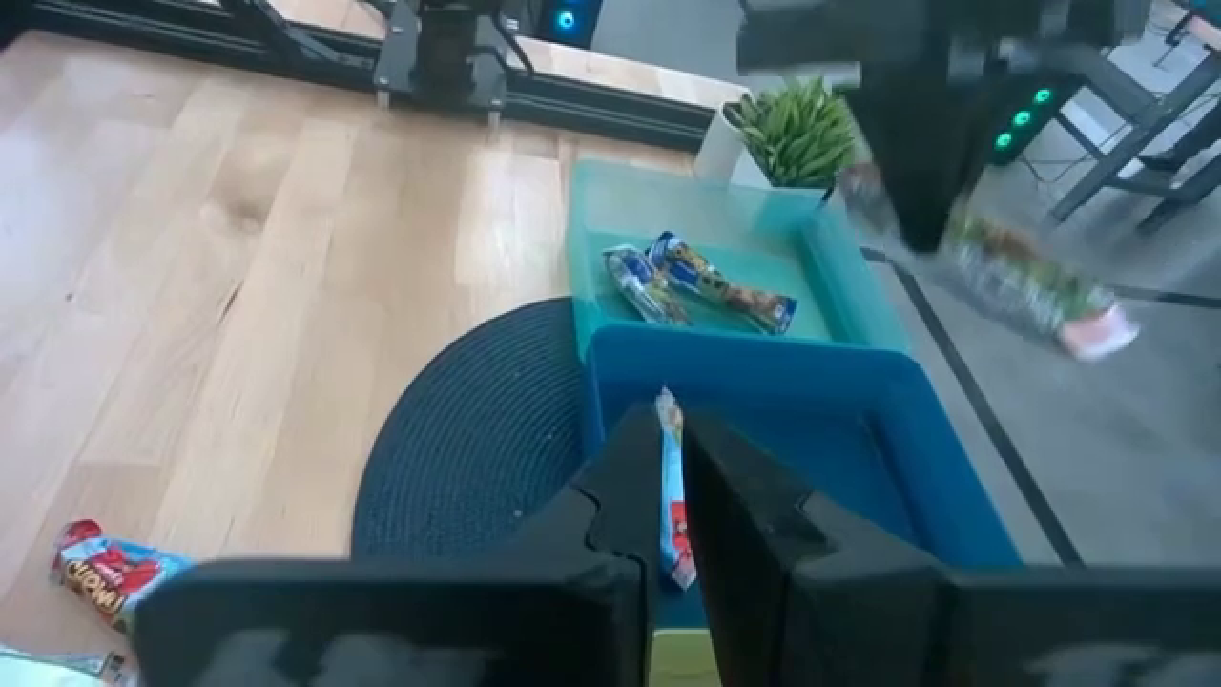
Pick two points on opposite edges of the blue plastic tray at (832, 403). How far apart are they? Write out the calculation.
True span ≈ 27.3 cm
Opposite edges: (588, 356), (973, 473)
Span in pixels = √((973 − 588)² + (473 − 356)²) = 402 px
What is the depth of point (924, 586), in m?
0.039
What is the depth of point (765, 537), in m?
0.065
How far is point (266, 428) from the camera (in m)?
0.371
